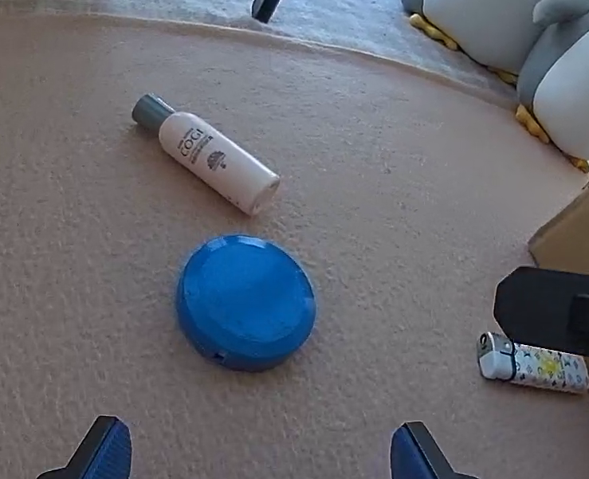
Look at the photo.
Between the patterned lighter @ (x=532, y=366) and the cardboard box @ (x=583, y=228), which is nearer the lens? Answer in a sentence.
In the depth comparison of the cardboard box @ (x=583, y=228) and the patterned lighter @ (x=532, y=366), the closer one is the patterned lighter.
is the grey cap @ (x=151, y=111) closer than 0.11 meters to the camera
Nope
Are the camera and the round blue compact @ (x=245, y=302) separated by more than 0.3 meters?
Nope
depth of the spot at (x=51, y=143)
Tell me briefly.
The scene depth at the spot at (x=51, y=143) is 0.188 meters.
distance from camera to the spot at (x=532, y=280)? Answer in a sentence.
The spot at (x=532, y=280) has a depth from the camera of 0.110 meters.
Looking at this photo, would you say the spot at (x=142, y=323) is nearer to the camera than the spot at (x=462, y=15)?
Yep
